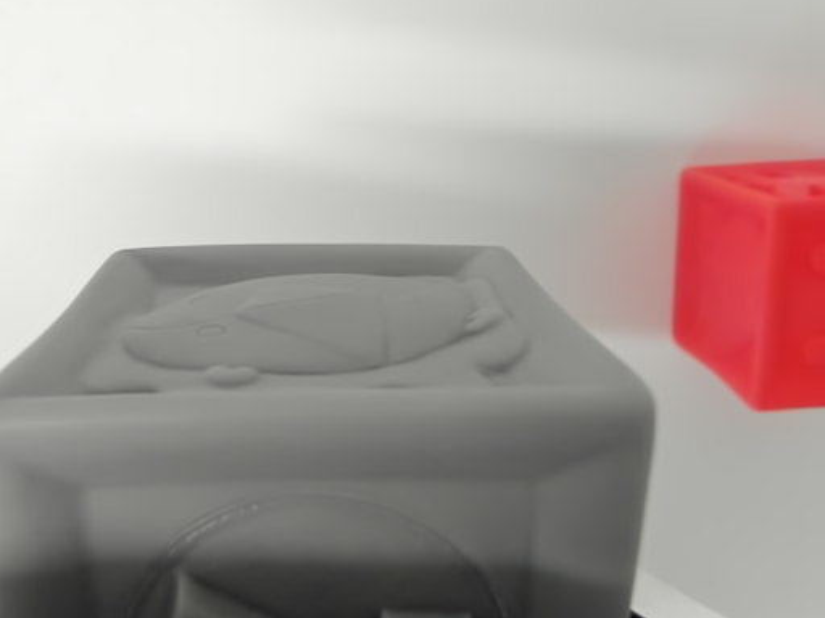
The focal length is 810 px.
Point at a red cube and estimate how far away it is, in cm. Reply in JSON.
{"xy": [751, 218], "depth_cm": 20.4}
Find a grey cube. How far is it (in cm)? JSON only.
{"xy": [279, 443], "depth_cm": 6.7}
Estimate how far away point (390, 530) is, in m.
0.07
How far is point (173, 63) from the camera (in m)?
0.23
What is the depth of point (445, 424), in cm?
6.8
